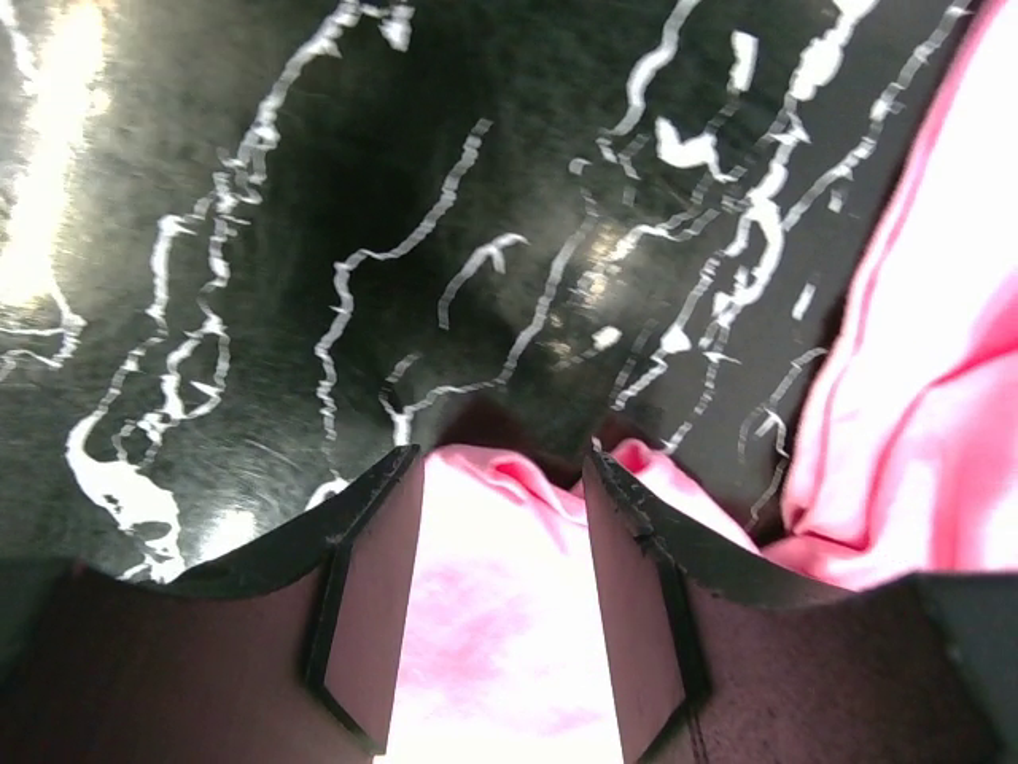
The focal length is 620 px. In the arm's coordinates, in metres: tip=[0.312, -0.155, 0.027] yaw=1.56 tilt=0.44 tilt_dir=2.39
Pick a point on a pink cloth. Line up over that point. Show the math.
Pink cloth: at (902, 476)
Going straight down, the gripper lands at: (484, 427)
Error right in the image: about 0.138 m
Error up in the image: about -0.036 m
Image right, in the arm's axes = (cos(yaw), sin(yaw)) = (cos(1.56), sin(1.56)) = (0.011, 1.000)
Image up, in the arm's axes = (-sin(yaw), cos(yaw)) = (-1.000, 0.011)
Move = error right * image right + error up * image up = 0.138 * (0.011, 1.000) + (-0.036) * (-1.000, 0.011) = (0.038, 0.138) m
Goal = tip + move = (0.312, -0.155) + (0.038, 0.138) = (0.350, -0.017) m
Length of the move = sqrt(0.038^2 + 0.138^2) = 0.143 m
Already lined up (within 0.02 m)? 0.143 >= 0.02, so no
